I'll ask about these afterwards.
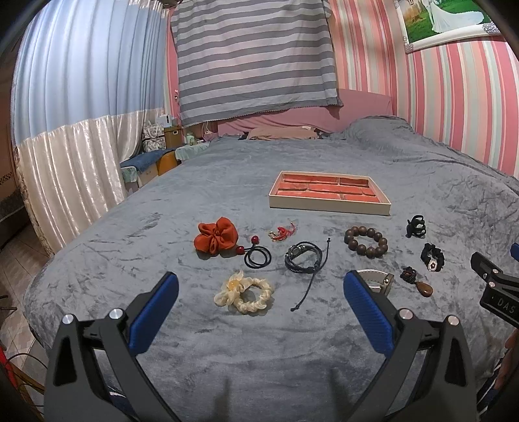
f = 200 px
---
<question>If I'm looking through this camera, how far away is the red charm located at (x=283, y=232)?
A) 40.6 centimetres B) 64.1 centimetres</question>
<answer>A</answer>
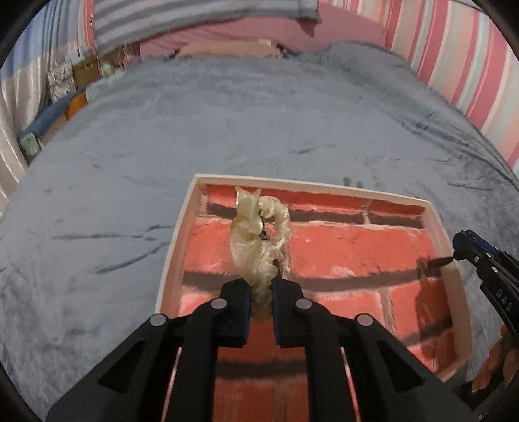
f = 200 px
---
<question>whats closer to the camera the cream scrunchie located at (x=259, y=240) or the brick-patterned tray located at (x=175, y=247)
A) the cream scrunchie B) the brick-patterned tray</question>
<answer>A</answer>
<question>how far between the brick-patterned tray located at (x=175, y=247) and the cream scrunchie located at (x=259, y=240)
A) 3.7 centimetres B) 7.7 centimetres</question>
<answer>B</answer>
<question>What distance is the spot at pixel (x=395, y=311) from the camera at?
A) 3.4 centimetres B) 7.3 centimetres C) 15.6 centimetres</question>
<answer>C</answer>
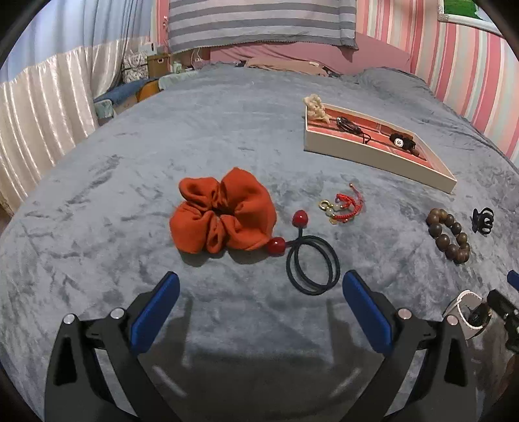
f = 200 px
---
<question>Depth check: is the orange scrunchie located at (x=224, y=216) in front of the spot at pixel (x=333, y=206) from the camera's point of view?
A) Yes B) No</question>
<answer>A</answer>
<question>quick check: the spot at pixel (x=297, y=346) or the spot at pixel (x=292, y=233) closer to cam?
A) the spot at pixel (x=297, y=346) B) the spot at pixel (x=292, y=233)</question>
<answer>A</answer>
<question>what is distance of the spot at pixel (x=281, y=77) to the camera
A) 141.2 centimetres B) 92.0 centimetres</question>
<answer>B</answer>
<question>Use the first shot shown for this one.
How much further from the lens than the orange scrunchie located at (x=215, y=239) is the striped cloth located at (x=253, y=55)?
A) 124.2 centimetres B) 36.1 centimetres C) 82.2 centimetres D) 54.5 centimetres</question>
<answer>A</answer>
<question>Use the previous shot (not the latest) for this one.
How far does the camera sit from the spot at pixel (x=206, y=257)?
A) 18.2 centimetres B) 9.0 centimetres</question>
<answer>A</answer>
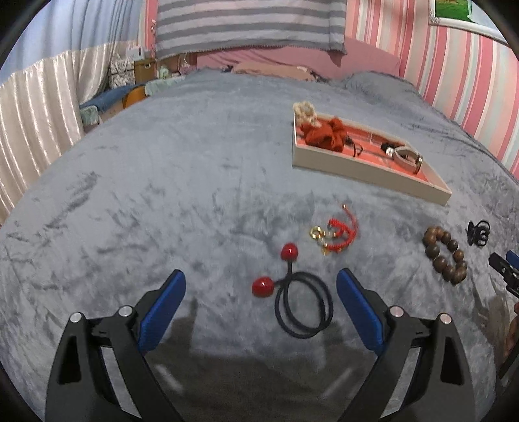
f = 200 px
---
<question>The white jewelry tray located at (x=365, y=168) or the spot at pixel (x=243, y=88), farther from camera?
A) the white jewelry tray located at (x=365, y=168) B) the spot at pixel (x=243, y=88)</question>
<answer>B</answer>
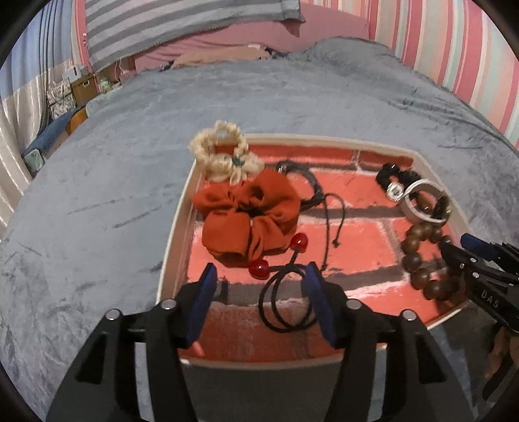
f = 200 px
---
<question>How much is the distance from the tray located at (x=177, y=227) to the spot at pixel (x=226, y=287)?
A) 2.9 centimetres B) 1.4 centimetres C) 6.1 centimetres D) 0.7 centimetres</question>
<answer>C</answer>
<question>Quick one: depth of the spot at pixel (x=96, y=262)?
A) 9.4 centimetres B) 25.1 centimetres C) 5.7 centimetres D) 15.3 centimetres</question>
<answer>D</answer>
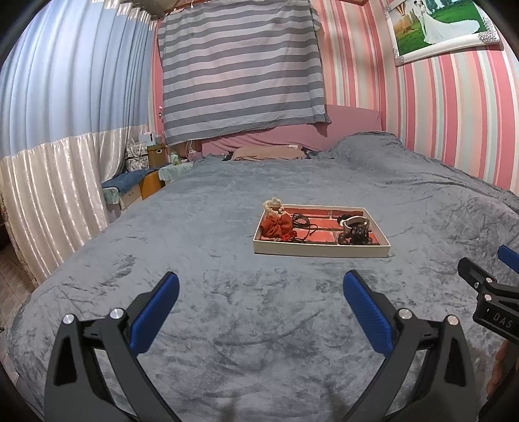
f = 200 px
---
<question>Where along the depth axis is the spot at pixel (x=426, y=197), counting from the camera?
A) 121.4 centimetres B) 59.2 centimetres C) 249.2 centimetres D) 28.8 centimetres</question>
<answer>B</answer>
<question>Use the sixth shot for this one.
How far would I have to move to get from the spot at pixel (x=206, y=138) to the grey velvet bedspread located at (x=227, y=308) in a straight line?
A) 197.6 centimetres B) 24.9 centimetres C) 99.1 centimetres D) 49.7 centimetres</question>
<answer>A</answer>
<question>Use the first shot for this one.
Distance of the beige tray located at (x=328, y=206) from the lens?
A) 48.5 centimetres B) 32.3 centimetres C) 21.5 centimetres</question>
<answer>A</answer>
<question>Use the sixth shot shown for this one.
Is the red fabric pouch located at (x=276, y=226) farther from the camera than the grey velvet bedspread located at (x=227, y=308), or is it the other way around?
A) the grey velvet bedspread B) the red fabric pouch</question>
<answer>B</answer>
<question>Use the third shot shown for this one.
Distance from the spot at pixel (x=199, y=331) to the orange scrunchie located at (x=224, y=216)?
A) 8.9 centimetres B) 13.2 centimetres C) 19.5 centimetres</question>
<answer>A</answer>
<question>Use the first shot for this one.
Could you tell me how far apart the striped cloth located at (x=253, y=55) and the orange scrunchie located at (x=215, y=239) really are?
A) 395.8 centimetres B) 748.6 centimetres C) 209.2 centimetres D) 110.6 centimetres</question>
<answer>C</answer>
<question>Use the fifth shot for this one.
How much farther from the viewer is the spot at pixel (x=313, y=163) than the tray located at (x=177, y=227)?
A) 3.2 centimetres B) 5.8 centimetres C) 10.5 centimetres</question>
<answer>C</answer>
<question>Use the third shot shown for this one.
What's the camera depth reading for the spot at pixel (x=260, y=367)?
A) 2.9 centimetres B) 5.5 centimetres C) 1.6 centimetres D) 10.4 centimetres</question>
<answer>D</answer>
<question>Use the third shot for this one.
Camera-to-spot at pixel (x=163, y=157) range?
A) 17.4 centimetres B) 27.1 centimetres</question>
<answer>B</answer>
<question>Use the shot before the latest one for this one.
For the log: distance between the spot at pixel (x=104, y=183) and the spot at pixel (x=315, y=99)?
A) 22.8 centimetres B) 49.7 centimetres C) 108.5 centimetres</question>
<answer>B</answer>
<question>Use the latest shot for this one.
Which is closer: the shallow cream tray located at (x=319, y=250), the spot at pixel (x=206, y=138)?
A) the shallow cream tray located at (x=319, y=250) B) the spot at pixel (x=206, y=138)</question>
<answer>A</answer>
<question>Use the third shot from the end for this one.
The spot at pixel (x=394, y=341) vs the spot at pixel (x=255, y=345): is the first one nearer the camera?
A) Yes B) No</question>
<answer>A</answer>
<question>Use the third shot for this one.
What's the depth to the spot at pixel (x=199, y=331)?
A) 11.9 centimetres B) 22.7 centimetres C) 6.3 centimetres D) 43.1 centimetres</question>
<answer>A</answer>
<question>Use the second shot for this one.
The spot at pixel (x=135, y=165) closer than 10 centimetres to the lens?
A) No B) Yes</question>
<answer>A</answer>
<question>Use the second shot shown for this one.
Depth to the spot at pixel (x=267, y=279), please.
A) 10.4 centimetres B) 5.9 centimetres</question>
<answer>A</answer>
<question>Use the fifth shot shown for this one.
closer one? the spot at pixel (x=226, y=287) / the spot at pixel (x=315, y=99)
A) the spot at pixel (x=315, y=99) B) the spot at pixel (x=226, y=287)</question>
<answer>B</answer>
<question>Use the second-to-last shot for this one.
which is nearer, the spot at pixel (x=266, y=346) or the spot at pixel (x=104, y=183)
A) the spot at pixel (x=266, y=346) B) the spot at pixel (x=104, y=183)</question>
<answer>A</answer>
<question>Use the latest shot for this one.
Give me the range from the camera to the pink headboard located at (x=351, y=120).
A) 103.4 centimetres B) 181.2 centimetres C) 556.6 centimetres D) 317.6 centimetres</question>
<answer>B</answer>
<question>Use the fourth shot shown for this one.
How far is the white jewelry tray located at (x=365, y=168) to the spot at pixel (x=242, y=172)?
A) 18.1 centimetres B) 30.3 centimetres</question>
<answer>A</answer>
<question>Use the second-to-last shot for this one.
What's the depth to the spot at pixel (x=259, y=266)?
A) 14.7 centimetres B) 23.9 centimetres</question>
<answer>A</answer>
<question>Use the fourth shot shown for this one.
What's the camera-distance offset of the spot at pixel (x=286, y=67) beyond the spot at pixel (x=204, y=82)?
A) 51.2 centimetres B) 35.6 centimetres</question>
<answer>A</answer>
